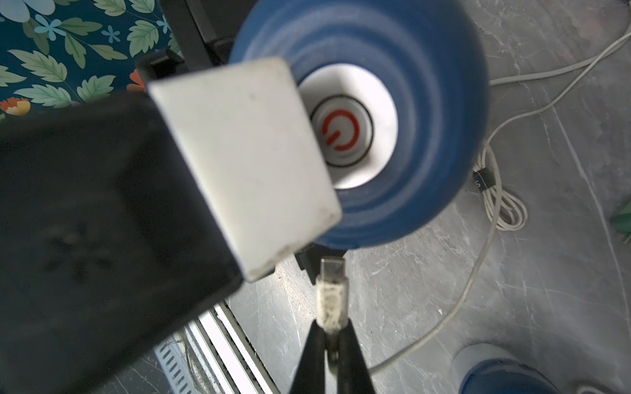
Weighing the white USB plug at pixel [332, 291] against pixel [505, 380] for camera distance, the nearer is the white USB plug at pixel [332, 291].
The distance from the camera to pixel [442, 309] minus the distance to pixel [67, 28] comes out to -15.6cm.
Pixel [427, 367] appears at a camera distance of 28.8cm.
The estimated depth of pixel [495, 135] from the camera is 31.4cm.
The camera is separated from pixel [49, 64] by 46.6cm.
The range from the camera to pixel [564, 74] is 30.4cm.
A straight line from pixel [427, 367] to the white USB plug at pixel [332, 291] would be 29.5cm long.
